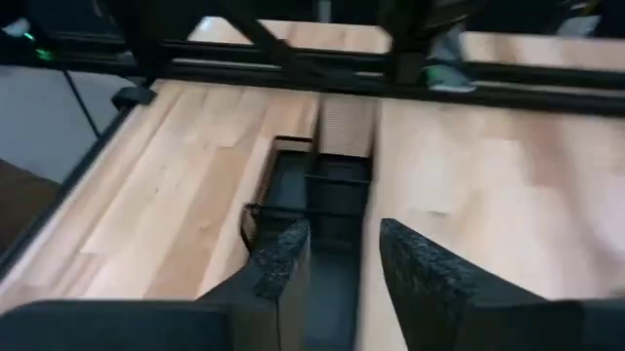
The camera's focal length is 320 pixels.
<question>Which of these two is further from the camera: the surface at (x=600, y=290), the surface at (x=55, y=45)? Answer in a sentence.</question>
<answer>Comparing how far the surface at (x=600, y=290) and the surface at (x=55, y=45) are from the camera, the farther is the surface at (x=55, y=45).</answer>
<question>what is the distance from camera to the surface at (x=449, y=42) minus the distance to the surface at (x=468, y=243)
Answer in a sentence.</question>
<answer>The surface at (x=449, y=42) is farther from the camera than the surface at (x=468, y=243) by 0.151 m.</answer>
<question>What distance separates the surface at (x=468, y=243) from the surface at (x=312, y=279)? Answer in a sentence.</question>
<answer>The real-world distance between the surface at (x=468, y=243) and the surface at (x=312, y=279) is approximately 0.152 m.</answer>
<question>What's the depth to the surface at (x=312, y=279)? Answer in a sentence.</question>
<answer>The range from the camera to the surface at (x=312, y=279) is 0.282 m.</answer>
<question>Which one is closer up, the surface at (x=442, y=212) or the surface at (x=505, y=64)? Answer in a sentence.</question>
<answer>Of the surface at (x=442, y=212) and the surface at (x=505, y=64), nearest the camera position is the surface at (x=442, y=212).</answer>
